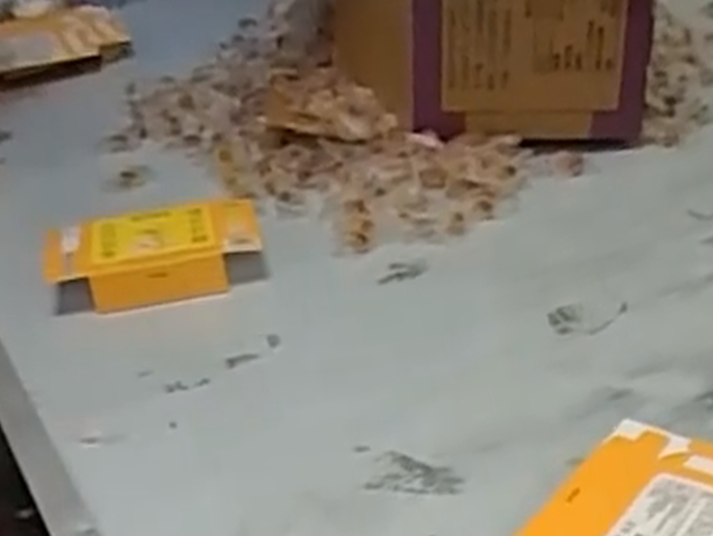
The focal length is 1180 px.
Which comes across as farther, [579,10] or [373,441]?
[579,10]

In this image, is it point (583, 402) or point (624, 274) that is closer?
point (583, 402)

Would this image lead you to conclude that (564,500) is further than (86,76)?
No

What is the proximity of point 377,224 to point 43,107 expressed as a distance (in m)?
0.542

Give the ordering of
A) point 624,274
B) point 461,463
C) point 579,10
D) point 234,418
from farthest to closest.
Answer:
point 579,10, point 624,274, point 234,418, point 461,463

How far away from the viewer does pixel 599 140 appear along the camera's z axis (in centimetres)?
113.4

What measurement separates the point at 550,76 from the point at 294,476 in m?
0.524

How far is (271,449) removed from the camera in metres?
0.762

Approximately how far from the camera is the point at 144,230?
97.6 cm

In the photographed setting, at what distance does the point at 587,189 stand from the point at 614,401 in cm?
35.1

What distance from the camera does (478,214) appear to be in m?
1.058

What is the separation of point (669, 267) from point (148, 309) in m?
0.416

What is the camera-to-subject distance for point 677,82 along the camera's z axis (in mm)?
1248

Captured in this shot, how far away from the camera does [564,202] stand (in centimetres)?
105.6

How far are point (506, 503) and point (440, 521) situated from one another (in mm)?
40

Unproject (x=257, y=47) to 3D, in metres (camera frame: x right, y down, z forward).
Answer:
(-0.107, -0.241, 1.337)

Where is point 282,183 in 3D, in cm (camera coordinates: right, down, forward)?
(-6.9, -7.9, 113.7)

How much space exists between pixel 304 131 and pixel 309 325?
0.290m

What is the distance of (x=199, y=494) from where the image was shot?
2.387ft

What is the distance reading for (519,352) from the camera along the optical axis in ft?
2.734

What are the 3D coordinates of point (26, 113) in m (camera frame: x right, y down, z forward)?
(-0.359, -0.167, 1.354)

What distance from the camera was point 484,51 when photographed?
1091 millimetres

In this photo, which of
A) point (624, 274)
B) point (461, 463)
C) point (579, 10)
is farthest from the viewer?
point (579, 10)
